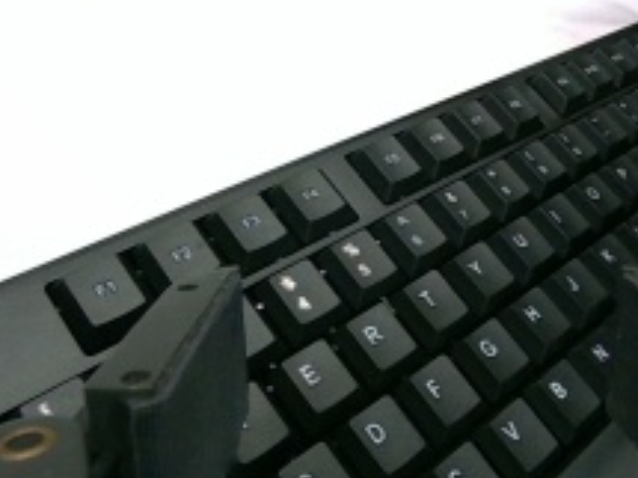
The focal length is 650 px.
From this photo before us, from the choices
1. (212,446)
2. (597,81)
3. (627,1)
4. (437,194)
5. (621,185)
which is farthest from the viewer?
(627,1)

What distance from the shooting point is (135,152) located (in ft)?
0.637

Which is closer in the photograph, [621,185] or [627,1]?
[621,185]

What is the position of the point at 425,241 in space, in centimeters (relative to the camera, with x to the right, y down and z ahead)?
(2.9, 0.1, 17.0)

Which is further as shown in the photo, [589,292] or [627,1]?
[627,1]

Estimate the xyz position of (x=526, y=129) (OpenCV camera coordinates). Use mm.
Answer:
(69, -36, 210)

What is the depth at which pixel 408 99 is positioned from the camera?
0.236m

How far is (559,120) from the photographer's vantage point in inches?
8.65

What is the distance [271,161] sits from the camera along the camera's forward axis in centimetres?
20.4

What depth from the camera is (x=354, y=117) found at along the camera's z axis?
0.225m

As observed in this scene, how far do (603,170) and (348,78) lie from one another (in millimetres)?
95

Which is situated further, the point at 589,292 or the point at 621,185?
the point at 621,185

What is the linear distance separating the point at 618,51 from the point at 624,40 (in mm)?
10

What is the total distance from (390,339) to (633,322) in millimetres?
70

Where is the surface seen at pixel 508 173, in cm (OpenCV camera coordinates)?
(5.8, -2.0, 19.2)

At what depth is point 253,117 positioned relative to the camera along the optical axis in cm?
21.3

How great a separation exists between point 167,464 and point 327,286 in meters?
0.087

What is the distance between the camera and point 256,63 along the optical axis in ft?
0.749

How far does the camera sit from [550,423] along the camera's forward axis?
0.153 metres

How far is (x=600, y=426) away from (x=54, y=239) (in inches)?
5.82

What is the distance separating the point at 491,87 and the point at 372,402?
0.412 feet

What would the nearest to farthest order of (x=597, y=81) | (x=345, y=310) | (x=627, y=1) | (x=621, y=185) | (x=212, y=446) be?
(x=212, y=446) → (x=345, y=310) → (x=621, y=185) → (x=597, y=81) → (x=627, y=1)

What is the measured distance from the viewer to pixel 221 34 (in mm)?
232
